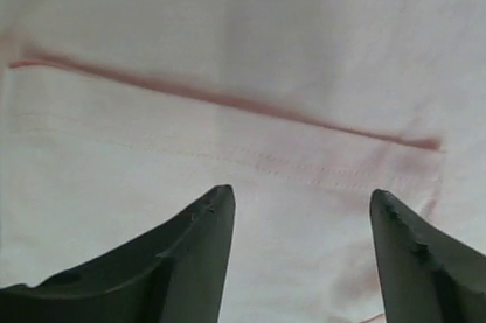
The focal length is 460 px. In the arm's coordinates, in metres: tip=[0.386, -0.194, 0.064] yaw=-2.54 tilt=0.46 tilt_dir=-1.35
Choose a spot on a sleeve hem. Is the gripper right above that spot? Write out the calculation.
Sleeve hem: at (226, 131)
Spot straight below the gripper: (281, 137)
Offset right in the picture ≈ -0.023 m
Offset up in the picture ≈ 0.004 m
Picture right, in the arm's axes = (cos(yaw), sin(yaw)) = (cos(-2.54), sin(-2.54)) = (-0.824, -0.566)
Picture up, in the arm's axes = (-sin(yaw), cos(yaw)) = (0.566, -0.824)
Move = offset right · picture right + offset up · picture up = -0.023 · (-0.824, -0.566) + 0.004 · (0.566, -0.824) = (0.021, 0.010) m
New position = tip + move = (0.386, -0.194) + (0.021, 0.010) = (0.407, -0.184) m
Length of the move = √(0.021² + 0.010²) = 0.023 m
Lined up (within 0.02 m)? 0.023 ≥ 0.02, so no
